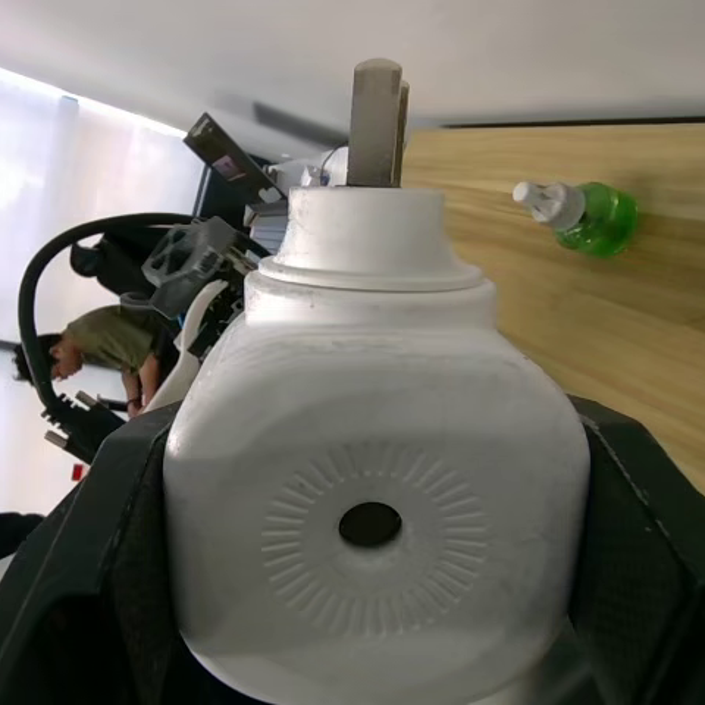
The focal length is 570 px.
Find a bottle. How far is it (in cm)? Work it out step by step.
Position in the image: (594, 216)
Edge pixels: (535, 219), (636, 219)
Span in the image = 636 - 535 = 101 px
Actual span ≈ 6.4 cm
Distance = focal length · actual span / span in the image = 570 · 6.4 / 101 = 36.1 cm
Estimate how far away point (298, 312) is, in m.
0.077
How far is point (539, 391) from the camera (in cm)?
7.3
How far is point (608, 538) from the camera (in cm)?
7.0
